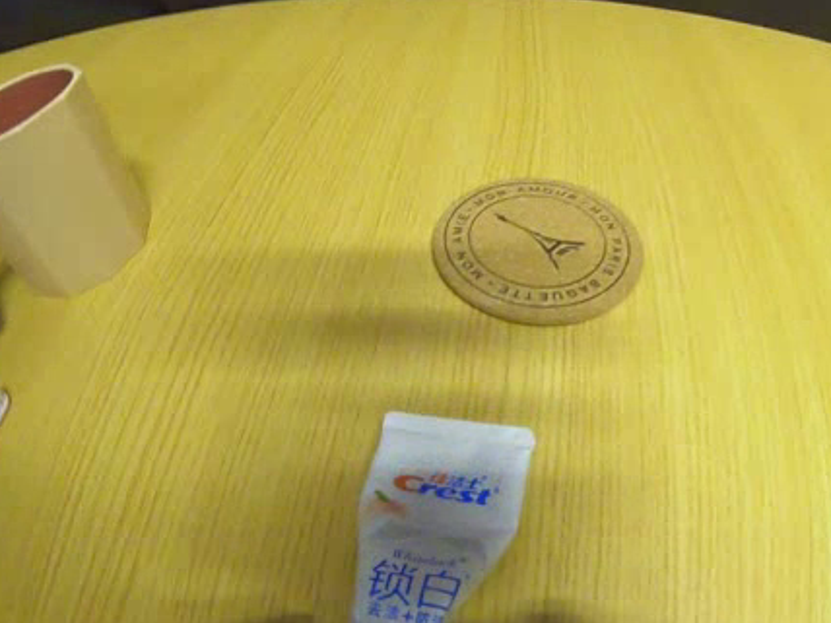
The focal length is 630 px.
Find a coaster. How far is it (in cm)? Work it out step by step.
Position in the image: (536, 243)
Edges: (433, 252), (637, 252)
Apparent span = 637 - 433 = 204 px
Physical span ≈ 9.0 cm
Distance from the camera = focal length × physical span / apparent span = 630 × 9.0 / 204 = 27.8 cm
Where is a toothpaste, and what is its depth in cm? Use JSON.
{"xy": [441, 519], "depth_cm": 18.3}
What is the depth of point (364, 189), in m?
0.30
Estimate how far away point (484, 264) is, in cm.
25.9
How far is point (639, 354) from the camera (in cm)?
23.4
